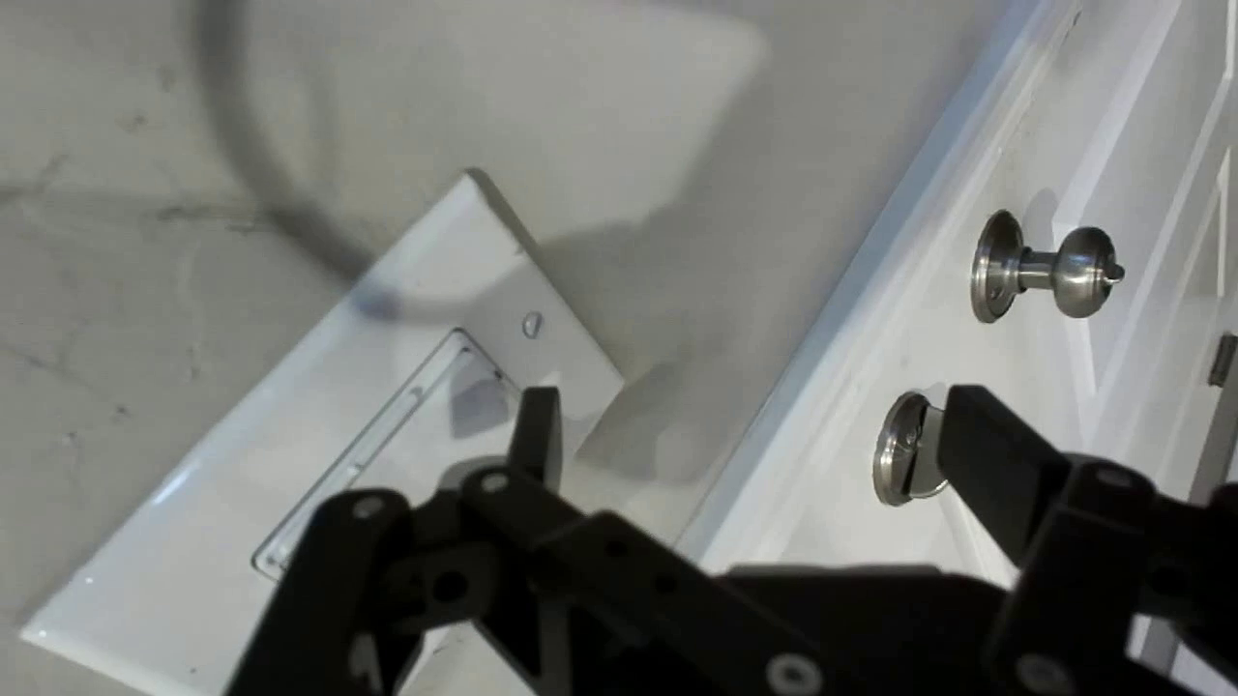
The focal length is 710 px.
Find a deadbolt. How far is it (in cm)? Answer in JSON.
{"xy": [909, 477], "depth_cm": 37.4}
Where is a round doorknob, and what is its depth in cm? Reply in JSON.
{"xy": [1076, 272], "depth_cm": 39.2}
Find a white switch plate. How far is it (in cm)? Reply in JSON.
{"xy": [380, 404], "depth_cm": 15.9}
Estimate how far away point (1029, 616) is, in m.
0.078
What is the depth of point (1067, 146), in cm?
50.3
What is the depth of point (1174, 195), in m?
0.788
